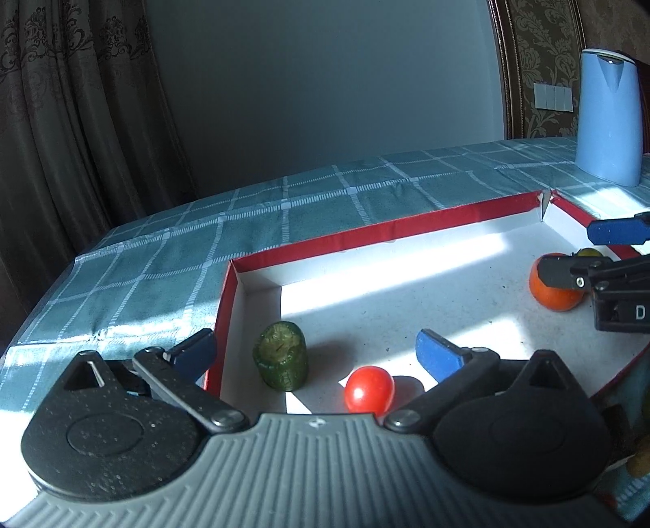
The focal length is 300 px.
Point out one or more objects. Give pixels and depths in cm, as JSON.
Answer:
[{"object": "green chunk", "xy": [281, 355], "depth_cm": 15.8}]

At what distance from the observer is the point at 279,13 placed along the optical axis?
804mm

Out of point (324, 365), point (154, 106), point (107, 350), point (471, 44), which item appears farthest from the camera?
point (154, 106)

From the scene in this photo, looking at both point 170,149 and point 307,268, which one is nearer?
point 307,268

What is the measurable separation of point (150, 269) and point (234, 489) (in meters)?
0.353

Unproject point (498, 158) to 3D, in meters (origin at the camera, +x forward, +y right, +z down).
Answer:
(0.454, 0.328, -0.179)

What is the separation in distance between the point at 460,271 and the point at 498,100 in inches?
36.72

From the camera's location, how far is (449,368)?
0.330 feet

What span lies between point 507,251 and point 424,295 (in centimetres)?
9.9

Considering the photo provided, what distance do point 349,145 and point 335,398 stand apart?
102.6 centimetres

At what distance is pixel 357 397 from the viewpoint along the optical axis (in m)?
0.136

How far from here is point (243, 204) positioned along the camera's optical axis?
0.461 m

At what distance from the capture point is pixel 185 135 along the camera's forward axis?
1.095 meters

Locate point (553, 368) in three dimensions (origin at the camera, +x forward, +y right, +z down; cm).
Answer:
(6.8, 7.3, 3.4)

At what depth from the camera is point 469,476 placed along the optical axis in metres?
0.039

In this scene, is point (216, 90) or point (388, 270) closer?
point (388, 270)

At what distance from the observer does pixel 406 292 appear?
21.8cm

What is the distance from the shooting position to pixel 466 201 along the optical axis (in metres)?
0.330
